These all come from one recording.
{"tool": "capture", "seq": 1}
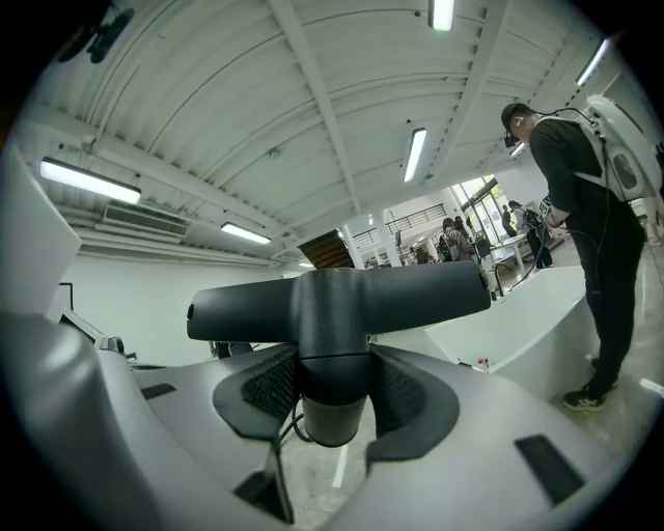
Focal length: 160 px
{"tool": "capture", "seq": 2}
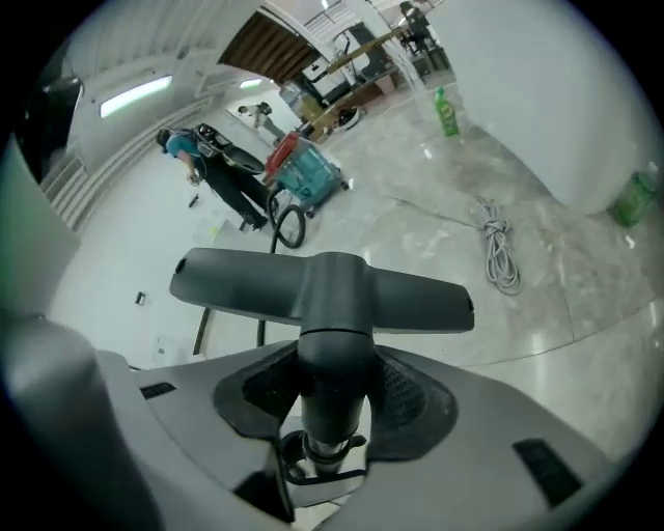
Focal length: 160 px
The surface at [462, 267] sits 1.2 ft from the camera.
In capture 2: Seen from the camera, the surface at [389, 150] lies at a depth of 2.6 ft.
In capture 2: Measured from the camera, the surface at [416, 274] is 1.4 ft away.
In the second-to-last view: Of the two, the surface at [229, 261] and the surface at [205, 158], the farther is the surface at [229, 261].
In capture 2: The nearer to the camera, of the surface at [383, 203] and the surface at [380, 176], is the surface at [383, 203].
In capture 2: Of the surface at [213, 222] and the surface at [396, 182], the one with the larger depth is the surface at [213, 222].
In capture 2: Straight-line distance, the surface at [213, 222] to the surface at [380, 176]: 9.5 ft.
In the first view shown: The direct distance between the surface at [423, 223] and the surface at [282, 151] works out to 17.6 ft.
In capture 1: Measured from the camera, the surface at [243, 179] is 6.0 ft away.
